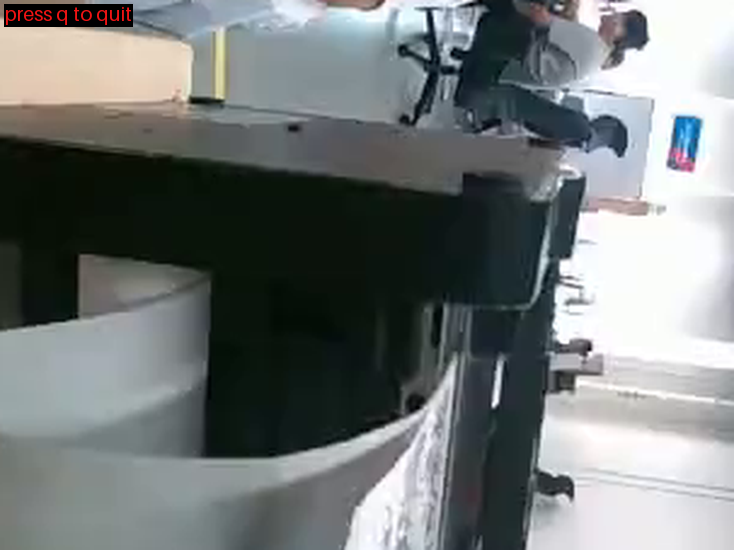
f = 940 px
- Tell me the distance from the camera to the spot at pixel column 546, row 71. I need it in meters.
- About 4.54m.
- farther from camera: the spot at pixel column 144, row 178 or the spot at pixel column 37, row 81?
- The spot at pixel column 37, row 81.
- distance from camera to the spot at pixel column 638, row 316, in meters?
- About 6.42m.
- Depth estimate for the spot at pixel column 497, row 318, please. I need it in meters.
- About 0.20m.
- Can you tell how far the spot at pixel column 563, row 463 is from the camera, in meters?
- About 6.38m.
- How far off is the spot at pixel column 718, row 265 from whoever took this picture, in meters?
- About 6.25m.
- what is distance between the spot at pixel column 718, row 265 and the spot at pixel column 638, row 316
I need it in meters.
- About 0.65m.
